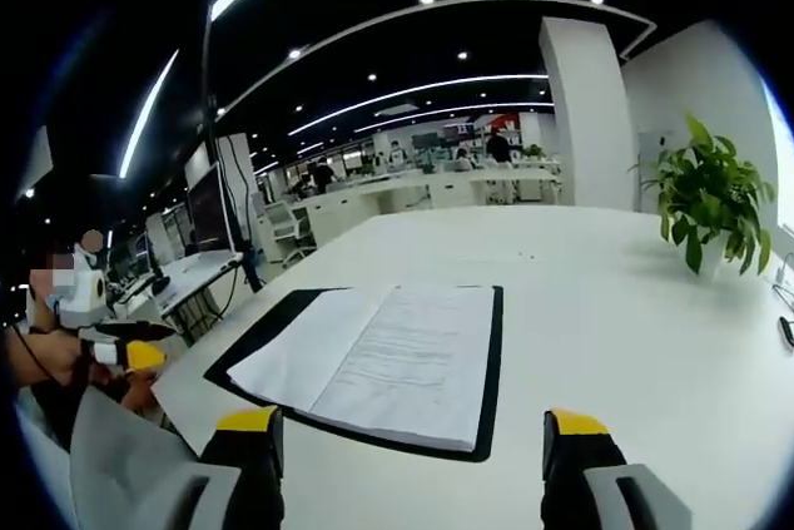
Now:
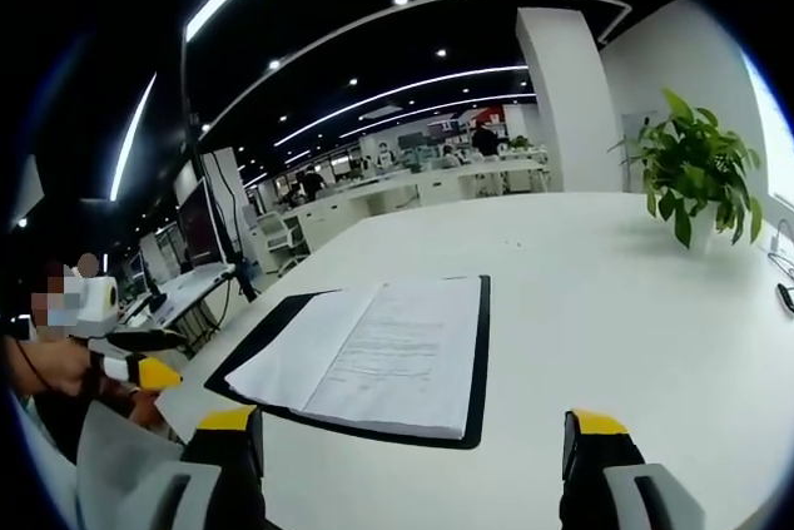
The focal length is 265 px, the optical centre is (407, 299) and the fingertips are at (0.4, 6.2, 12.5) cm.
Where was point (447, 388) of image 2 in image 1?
[459, 400]
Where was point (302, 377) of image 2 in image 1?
[309, 377]
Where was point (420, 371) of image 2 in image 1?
[432, 381]
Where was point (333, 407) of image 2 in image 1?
[342, 411]
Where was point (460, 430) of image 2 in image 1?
[471, 443]
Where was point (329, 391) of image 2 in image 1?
[338, 394]
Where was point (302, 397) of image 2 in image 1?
[309, 398]
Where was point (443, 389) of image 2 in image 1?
[456, 400]
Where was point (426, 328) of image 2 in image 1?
[439, 337]
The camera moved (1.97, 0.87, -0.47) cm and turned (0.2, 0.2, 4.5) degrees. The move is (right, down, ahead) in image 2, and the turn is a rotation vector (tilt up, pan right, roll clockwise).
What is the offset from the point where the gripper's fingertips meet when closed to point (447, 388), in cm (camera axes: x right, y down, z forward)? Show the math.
Same point in image 1: (459, 400)
Lens distortion: too large to triangulate
Estimated depth ≈ 25.6 cm
Right of the camera ≈ 4.0 cm
Down from the camera ≈ 9.1 cm
Offset = (right, down, depth) − fingertips = (4.0, 9.1, 25.6) − (0.4, 6.2, 12.5) = (3.6, 2.9, 13.1) cm
Is that point where the fingertips would close? no
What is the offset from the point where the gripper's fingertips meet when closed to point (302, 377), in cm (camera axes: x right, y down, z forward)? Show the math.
Same point in image 1: (309, 377)
Lens distortion: too large to triangulate
Estimated depth ≈ 33.4 cm
Right of the camera ≈ -14.5 cm
Down from the camera ≈ 10.8 cm
Offset = (right, down, depth) − fingertips = (-14.5, 10.8, 33.4) − (0.4, 6.2, 12.5) = (-14.9, 4.6, 20.9) cm
Is that point where the fingertips would close? no
